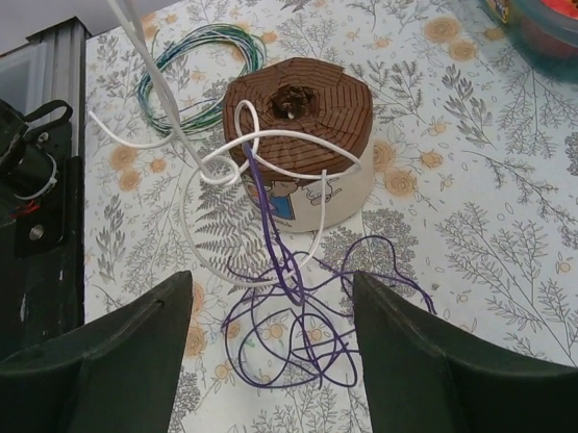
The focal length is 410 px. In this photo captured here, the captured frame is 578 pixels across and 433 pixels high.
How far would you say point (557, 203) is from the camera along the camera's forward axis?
1.178 ft

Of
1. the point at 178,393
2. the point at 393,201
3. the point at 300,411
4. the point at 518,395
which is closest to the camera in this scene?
the point at 518,395

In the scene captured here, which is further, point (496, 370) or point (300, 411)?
point (300, 411)

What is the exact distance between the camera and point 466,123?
0.414 meters

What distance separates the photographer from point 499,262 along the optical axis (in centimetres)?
34.8

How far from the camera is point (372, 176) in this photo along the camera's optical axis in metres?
0.382

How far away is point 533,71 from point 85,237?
0.513 metres

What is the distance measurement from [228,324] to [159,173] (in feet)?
0.671

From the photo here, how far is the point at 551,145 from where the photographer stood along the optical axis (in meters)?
0.384

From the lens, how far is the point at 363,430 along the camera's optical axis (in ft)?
1.034

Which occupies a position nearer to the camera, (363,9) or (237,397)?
(237,397)

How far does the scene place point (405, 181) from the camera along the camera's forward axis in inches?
15.79

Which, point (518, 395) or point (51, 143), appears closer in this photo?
point (518, 395)

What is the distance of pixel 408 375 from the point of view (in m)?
0.087

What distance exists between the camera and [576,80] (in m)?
0.403

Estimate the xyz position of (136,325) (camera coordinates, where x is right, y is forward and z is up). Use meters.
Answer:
(-0.035, 0.091, -0.025)

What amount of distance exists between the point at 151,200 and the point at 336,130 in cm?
25.6

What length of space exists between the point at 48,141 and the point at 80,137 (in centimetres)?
4.7

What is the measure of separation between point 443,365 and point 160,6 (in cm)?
74.0

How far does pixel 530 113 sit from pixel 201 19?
0.444m

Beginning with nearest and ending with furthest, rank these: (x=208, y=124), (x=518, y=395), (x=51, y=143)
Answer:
(x=518, y=395), (x=208, y=124), (x=51, y=143)

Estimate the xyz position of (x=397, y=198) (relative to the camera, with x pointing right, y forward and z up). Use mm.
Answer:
(103, 395, 17)

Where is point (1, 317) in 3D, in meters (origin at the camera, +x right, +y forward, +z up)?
(-0.321, 0.438, -0.113)
